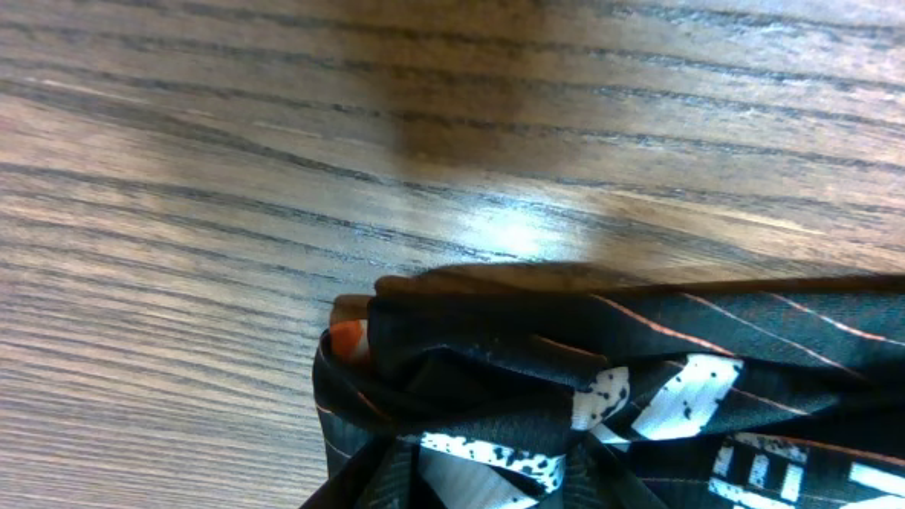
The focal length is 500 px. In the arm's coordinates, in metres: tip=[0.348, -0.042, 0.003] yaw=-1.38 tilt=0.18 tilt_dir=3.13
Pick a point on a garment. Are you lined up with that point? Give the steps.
Garment: at (653, 419)
Going straight down, the gripper lands at: (485, 452)
Error right in the picture ~ 0.030 m
Error up in the picture ~ 0.013 m
Picture right, in the arm's axes = (cos(yaw), sin(yaw)) = (cos(-1.38), sin(-1.38)) = (0.190, -0.982)
Picture up, in the arm's axes = (-sin(yaw), cos(yaw)) = (0.982, 0.190)
Move = error right * picture right + error up * picture up = 0.030 * (0.190, -0.982) + 0.013 * (0.982, 0.190) = (0.018, -0.027) m
New position = tip + move = (0.348, -0.042) + (0.018, -0.027) = (0.366, -0.069) m
Length of the move = sqrt(0.018**2 + (-0.027)**2) = 0.032 m
Lined up (within 0.02 m)? 0.032 >= 0.02, so no
